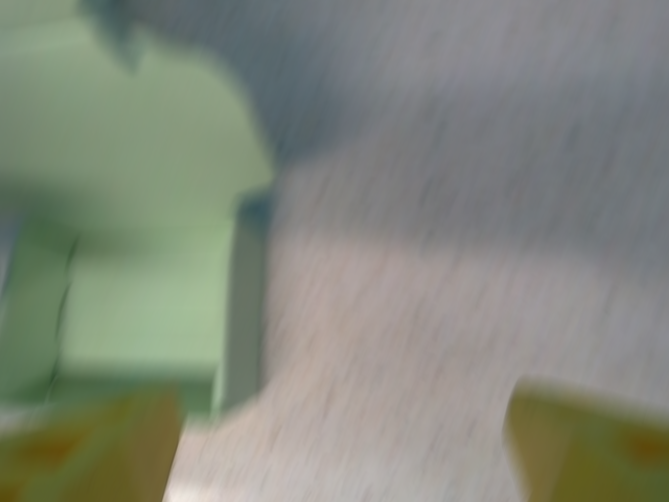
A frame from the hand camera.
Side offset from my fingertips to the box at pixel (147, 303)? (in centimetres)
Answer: left 12.6 cm
